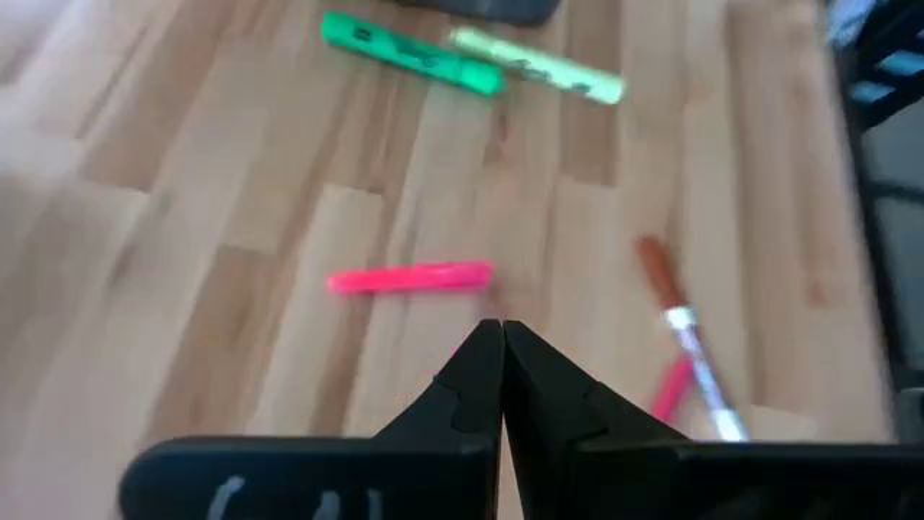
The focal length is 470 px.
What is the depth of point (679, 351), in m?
0.270
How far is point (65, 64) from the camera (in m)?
0.268
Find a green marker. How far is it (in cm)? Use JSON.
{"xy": [348, 33], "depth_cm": 29.7}
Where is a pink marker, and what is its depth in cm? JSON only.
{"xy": [454, 275], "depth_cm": 25.5}
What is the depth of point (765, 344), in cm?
28.2
